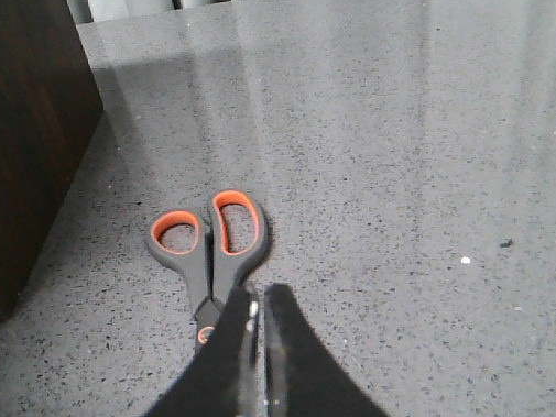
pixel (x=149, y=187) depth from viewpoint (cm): 40.2
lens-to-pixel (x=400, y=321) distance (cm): 28.3
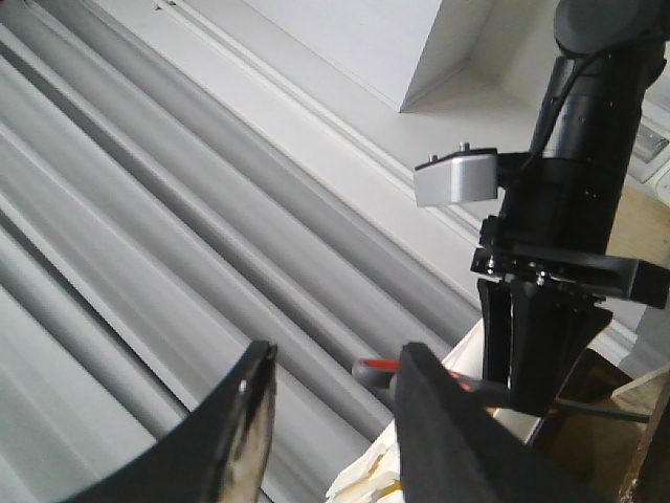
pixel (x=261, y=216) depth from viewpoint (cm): 116.4
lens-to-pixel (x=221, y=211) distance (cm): 115.9
